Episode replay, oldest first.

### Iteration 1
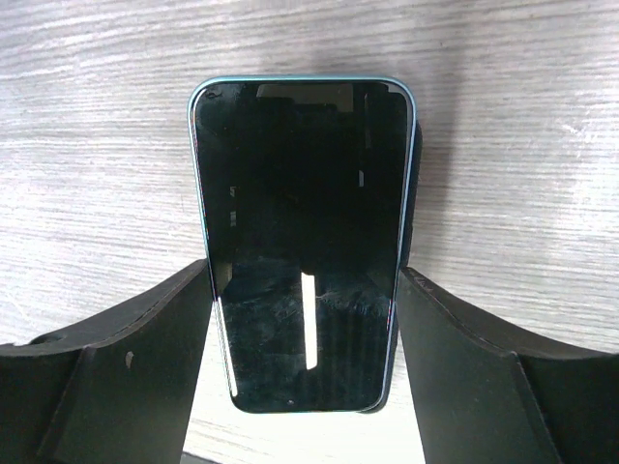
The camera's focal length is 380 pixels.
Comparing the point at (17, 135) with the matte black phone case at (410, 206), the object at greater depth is the point at (17, 135).

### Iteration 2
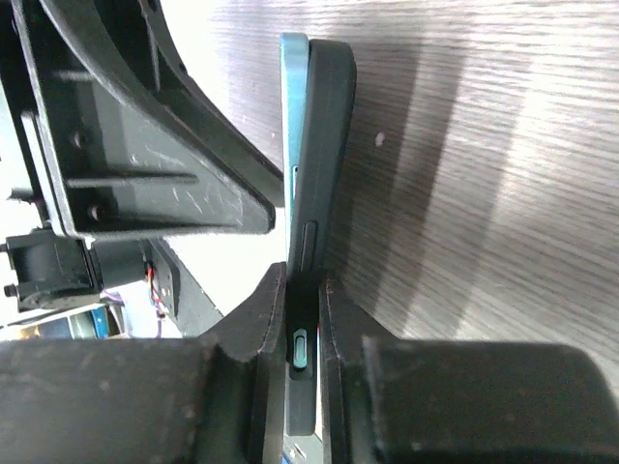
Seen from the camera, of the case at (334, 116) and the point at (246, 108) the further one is the point at (246, 108).

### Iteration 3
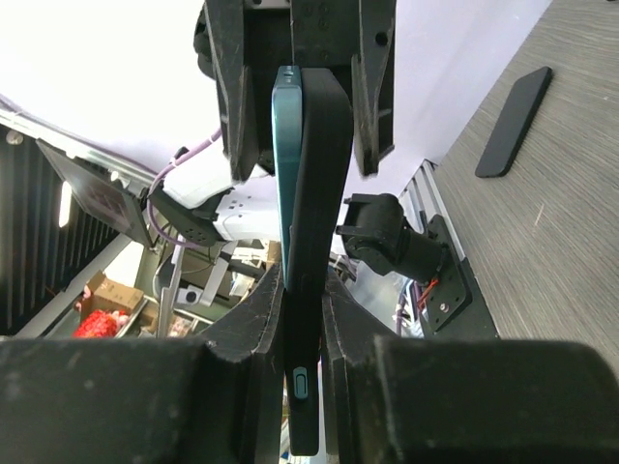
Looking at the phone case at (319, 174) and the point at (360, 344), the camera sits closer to the point at (360, 344).

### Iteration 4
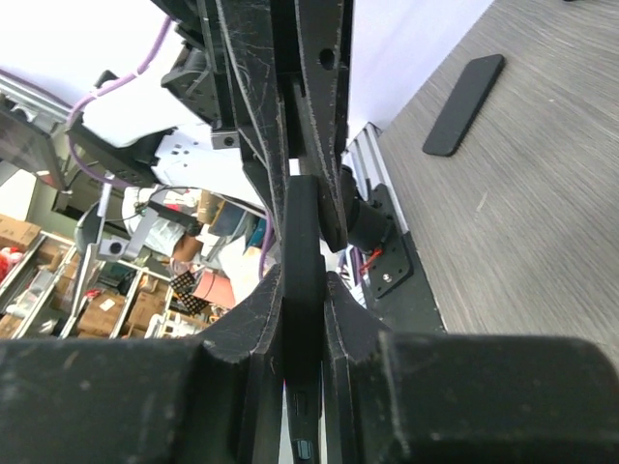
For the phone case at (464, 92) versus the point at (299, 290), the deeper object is the phone case at (464, 92).
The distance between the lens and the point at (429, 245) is 0.463 metres.
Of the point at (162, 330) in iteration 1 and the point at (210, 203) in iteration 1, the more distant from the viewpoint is the point at (210, 203) in iteration 1.
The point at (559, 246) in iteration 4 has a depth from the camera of 0.322 metres.
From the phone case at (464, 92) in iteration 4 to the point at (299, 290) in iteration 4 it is 0.510 metres.
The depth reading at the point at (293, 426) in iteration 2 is 0.132 metres.
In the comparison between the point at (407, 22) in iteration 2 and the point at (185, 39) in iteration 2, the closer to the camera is the point at (407, 22) in iteration 2.
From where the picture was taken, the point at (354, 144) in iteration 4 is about 0.795 metres away.
